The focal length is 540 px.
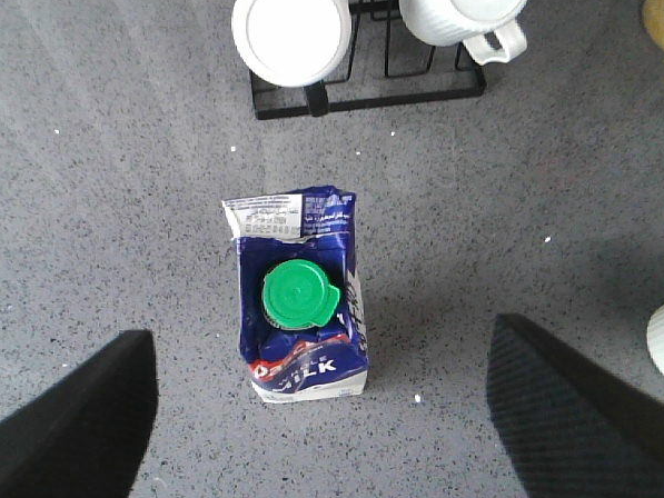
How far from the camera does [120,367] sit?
0.091 meters

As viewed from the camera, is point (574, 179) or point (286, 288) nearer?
point (286, 288)

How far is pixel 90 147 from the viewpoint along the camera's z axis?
0.509 meters

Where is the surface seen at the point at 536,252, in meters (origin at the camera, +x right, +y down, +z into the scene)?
(0.175, 0.003, 0.467)

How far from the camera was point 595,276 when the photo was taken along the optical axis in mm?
457

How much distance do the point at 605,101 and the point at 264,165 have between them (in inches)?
13.31

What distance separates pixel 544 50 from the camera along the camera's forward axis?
1.812ft

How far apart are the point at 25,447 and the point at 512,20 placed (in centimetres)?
42.4

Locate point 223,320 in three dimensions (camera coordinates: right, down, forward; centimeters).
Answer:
(-8.8, 5.8, 44.7)

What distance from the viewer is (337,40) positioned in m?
0.393

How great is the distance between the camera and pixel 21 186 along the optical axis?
19.41 inches

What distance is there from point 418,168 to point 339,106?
99 mm

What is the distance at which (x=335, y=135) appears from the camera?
51.4 centimetres

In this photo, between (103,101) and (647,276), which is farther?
(103,101)

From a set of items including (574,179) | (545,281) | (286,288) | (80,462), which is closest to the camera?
(80,462)

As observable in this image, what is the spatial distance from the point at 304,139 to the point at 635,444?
18.40 inches

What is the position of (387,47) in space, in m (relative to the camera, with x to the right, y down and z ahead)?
(0.056, -0.203, 0.539)

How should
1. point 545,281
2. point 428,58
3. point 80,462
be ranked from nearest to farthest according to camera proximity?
1. point 80,462
2. point 545,281
3. point 428,58

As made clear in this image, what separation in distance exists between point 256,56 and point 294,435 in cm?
28.2

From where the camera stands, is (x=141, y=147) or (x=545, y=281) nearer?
(x=545, y=281)

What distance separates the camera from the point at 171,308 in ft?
1.478

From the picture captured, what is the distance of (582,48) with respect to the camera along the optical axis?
0.553 metres

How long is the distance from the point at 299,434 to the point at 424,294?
0.147 meters
